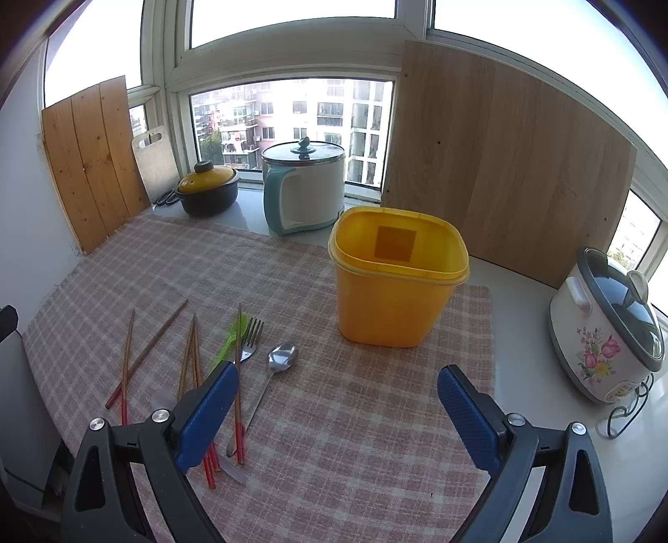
[request] What's the distance from my viewpoint to the empty yellow container at (397,280)?
[reply] about 0.23 m
[request] depth from camera for the metal spoon at (279,361)
[reply] about 0.30 m
[request] How far away from the viewer does the metal fork at (249,341) sit?
[reply] about 0.32 m
[request] Estimate depth: the green plastic spoon at (228,343).
[reply] about 0.31 m
[request] Let me know the depth of pixel (249,376).
[reply] about 0.29 m
[request] Between pixel (165,116) and pixel (421,222), which is nearer the lens?
[reply] pixel (421,222)
[request] By what amount is pixel (300,304) deeper than pixel (293,374)?
[reply] about 0.08 m
